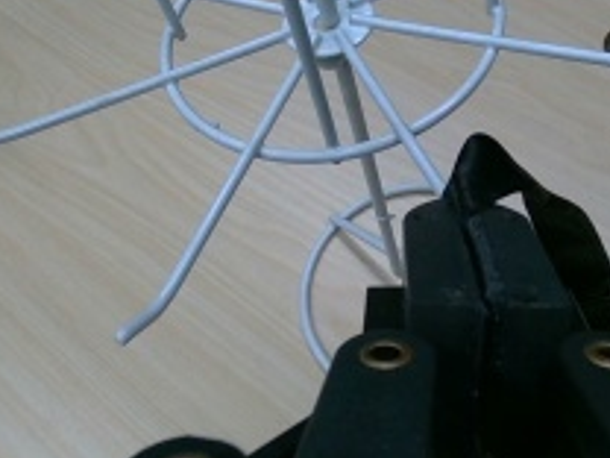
**Question:** Please identify which of pixel column 209, row 259 and pixel column 476, row 286 is nearest the camera.
**Answer:** pixel column 476, row 286

**Question:** Locate a black strap and estimate the distance from the camera (meters). It may not be in the frame, in which case answer NOT_FOUND.
**Answer:** column 576, row 253, 0.11 m

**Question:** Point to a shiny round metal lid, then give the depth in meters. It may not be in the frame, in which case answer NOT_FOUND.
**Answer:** NOT_FOUND

**Question:** Please estimate how far pixel column 71, row 356 lies from pixel column 33, row 424. Roughly is fine.
**Answer:** 0.04 m

